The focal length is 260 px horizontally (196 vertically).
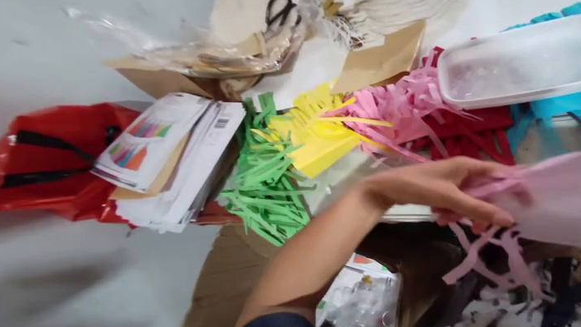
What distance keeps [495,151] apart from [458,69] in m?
0.172

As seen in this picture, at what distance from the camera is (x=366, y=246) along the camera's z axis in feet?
1.589

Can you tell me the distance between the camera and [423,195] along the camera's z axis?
206mm

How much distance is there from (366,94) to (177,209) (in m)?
0.459

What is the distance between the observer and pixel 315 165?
0.437 m

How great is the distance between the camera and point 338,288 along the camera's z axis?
2.811 feet

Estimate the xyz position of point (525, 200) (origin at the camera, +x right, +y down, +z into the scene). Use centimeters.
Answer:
(21.3, 4.4, 18.1)

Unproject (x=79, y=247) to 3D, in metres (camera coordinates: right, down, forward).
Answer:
(-0.464, 0.270, 0.823)

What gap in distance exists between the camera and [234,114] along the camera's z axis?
0.632m

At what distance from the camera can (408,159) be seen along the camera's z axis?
14.36 inches

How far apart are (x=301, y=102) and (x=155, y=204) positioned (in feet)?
1.284

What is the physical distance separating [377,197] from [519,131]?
0.819 feet

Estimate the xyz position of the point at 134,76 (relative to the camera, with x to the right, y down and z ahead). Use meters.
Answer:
(-0.340, -0.270, 0.816)

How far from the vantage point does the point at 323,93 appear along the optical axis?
1.803 feet

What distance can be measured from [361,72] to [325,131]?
0.201 meters

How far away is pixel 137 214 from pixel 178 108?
306 millimetres

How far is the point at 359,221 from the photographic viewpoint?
254 mm

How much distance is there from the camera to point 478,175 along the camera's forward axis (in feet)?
0.648
